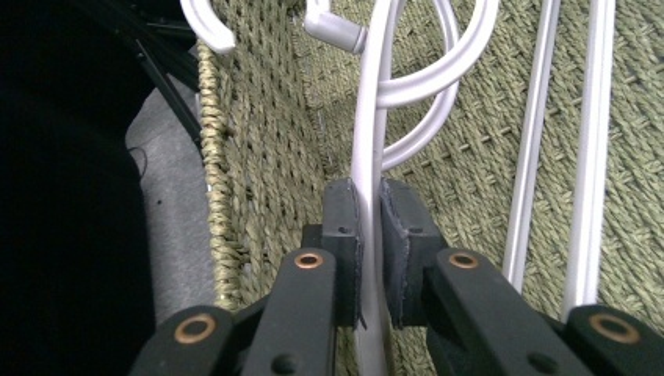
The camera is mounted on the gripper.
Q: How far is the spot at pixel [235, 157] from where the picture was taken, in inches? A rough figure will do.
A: 5 in
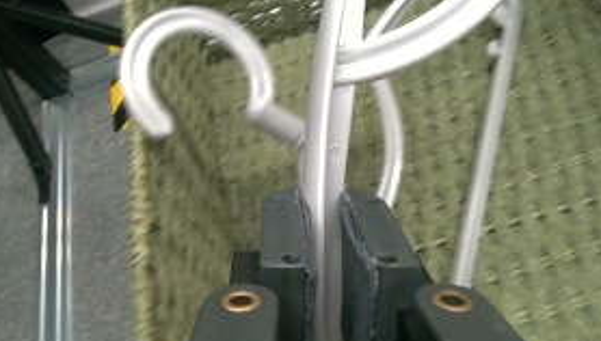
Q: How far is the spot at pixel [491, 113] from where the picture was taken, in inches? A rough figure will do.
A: 11 in
